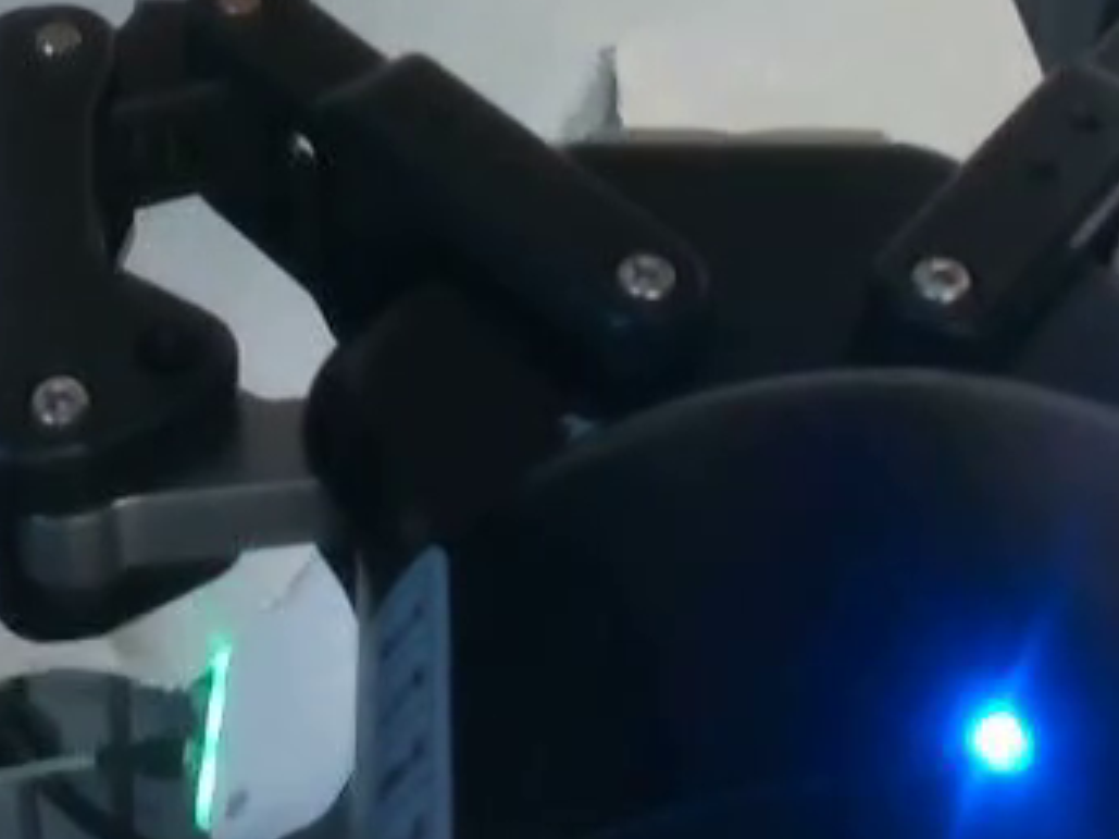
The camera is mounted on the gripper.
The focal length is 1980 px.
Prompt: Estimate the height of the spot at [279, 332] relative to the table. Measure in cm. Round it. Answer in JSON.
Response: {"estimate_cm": 0}

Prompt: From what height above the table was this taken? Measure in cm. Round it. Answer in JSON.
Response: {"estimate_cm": 47}

